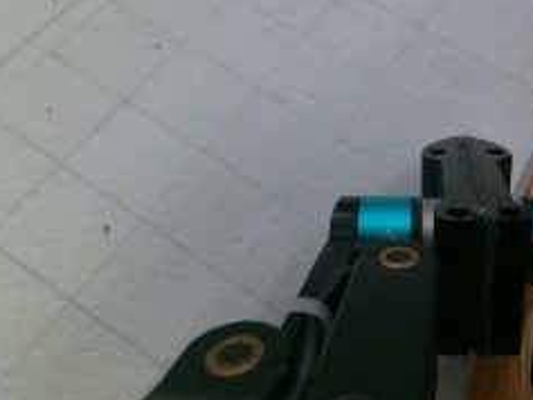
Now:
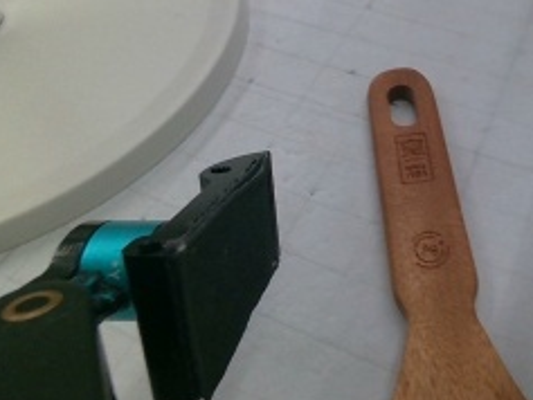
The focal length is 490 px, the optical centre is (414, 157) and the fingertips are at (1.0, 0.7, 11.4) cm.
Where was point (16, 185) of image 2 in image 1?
out of view
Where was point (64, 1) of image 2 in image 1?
out of view
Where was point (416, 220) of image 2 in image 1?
out of view
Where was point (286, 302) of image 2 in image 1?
[465, 32]
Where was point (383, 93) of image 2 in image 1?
out of view
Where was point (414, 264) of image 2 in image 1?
out of view
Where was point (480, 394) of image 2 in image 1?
out of view
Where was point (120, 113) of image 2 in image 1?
out of view
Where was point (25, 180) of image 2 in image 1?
out of view
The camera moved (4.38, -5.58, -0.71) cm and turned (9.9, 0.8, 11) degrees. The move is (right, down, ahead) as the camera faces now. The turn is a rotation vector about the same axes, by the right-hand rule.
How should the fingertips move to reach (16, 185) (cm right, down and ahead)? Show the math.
In image 1: out of view, so can't triangulate
Depth by eye ≈ 15.3 cm
Right of the camera ≈ -12.6 cm
Down from the camera ≈ 0.9 cm
From the fingertips = (right, down, depth) - fingertips = (-12.6, 0.9, 15.3) - (1.0, 0.7, 11.4) = (-13.6, 0.2, 3.9) cm
Is that point where the fingertips would close? no
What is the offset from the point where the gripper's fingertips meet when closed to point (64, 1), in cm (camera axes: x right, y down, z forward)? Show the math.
In image 1: out of view, so can't triangulate
Depth by eye ≈ 20.6 cm
Right of the camera ≈ -14.9 cm
Down from the camera ≈ -6.7 cm
From the fingertips = (right, down, depth) - fingertips = (-14.9, -6.7, 20.6) - (1.0, 0.7, 11.4) = (-15.9, -7.4, 9.2) cm
Is that point where the fingertips would close? no
